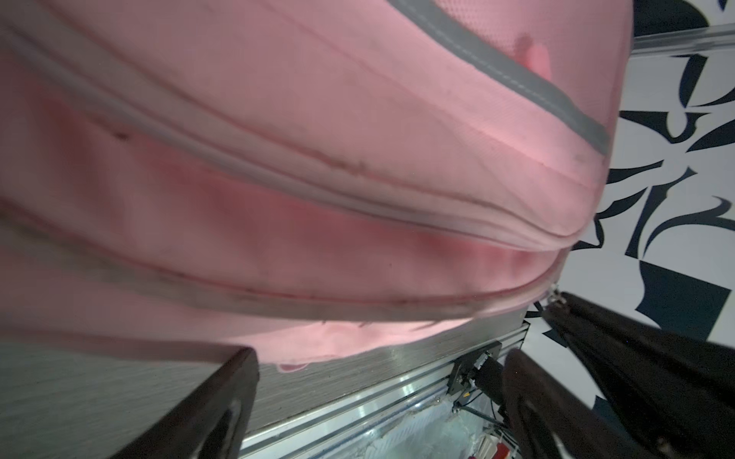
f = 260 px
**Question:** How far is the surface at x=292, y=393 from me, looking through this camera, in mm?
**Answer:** 229

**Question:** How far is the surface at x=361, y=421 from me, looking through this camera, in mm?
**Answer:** 313

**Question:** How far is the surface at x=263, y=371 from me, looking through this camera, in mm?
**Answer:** 202

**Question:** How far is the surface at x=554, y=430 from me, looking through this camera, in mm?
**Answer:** 69

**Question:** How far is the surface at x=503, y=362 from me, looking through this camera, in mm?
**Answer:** 627

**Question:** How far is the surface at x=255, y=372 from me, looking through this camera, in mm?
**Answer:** 96

